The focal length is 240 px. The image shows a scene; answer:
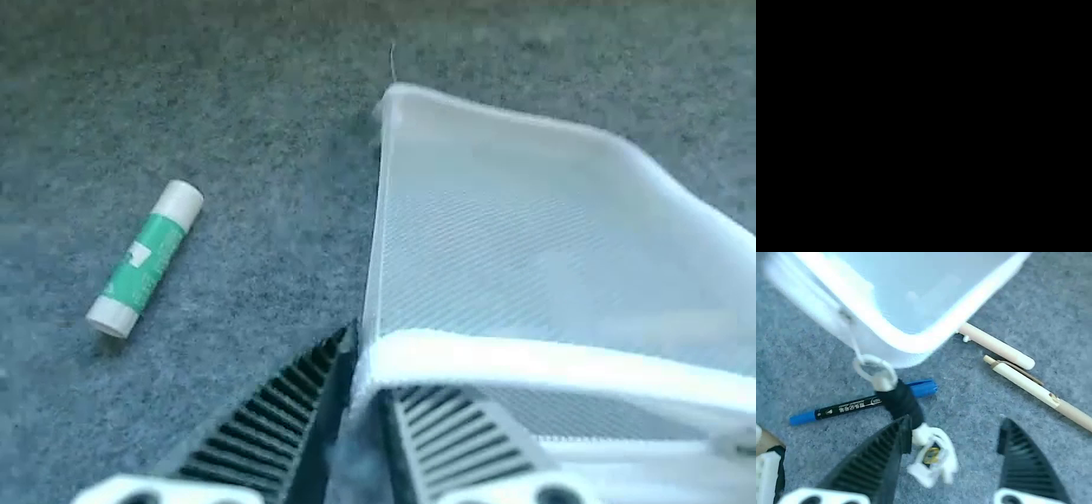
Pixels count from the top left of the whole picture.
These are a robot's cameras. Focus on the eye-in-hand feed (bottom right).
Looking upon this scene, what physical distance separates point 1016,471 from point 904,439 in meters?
0.053

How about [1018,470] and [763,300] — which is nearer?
[1018,470]

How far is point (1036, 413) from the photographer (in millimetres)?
212

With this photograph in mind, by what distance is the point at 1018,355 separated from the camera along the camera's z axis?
21.1cm

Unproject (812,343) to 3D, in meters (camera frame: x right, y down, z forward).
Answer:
(-0.115, -0.034, 0.232)

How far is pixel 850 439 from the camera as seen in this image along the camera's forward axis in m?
0.216

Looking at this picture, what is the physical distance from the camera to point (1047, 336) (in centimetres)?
22.4

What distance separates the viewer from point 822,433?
0.218 m

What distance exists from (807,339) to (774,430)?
0.090 metres

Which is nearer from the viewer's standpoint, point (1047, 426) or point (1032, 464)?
point (1032, 464)

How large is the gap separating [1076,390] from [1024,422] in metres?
0.056

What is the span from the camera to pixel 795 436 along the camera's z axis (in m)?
0.218

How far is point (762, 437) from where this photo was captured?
0.220m

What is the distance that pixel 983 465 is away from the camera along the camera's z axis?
20.7 cm

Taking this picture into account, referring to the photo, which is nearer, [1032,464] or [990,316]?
[1032,464]

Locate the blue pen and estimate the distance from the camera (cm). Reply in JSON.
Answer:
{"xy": [861, 404], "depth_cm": 21.2}

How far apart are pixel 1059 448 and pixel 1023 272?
6.69 inches

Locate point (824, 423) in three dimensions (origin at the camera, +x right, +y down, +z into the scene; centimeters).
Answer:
(-9.7, 4.2, 21.9)
